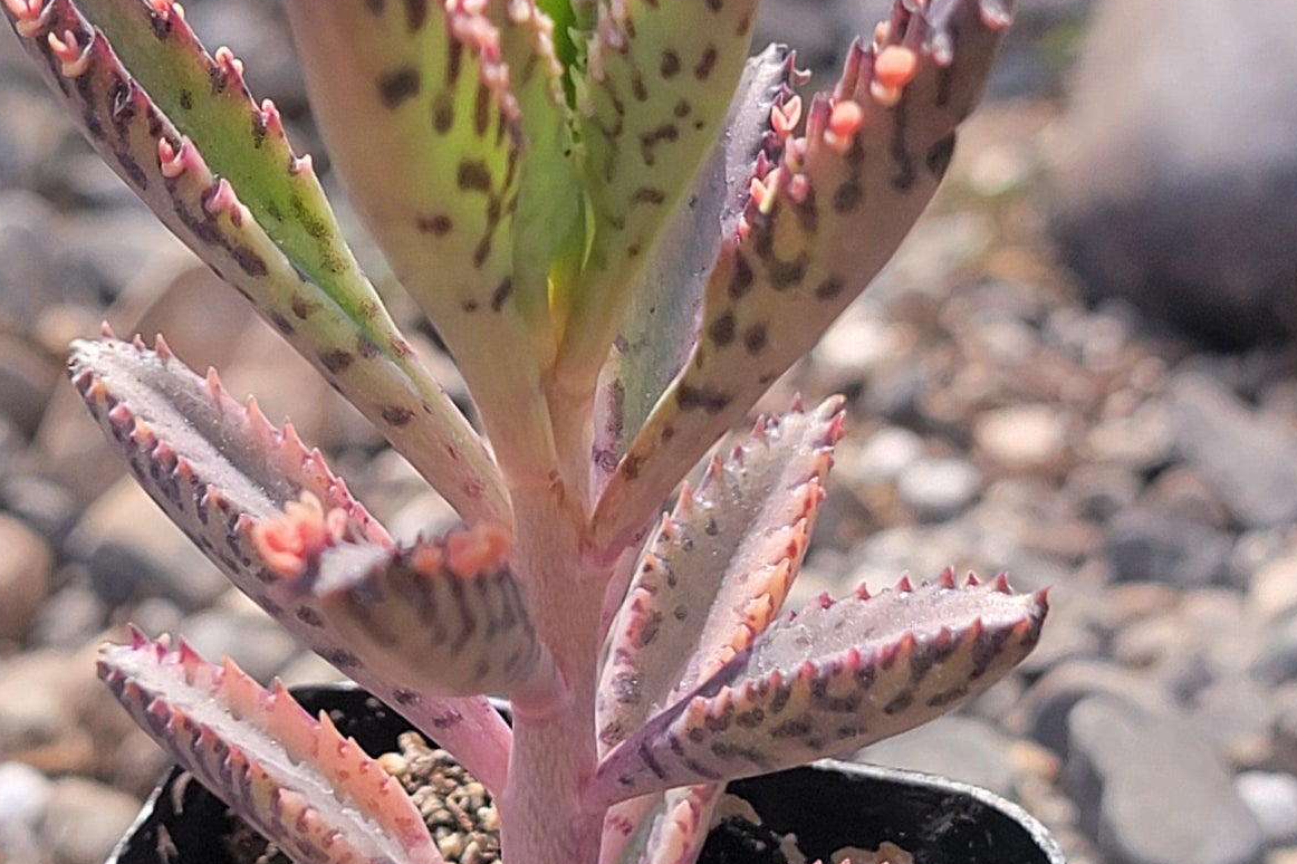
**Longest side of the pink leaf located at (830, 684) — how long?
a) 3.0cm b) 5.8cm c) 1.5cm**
a

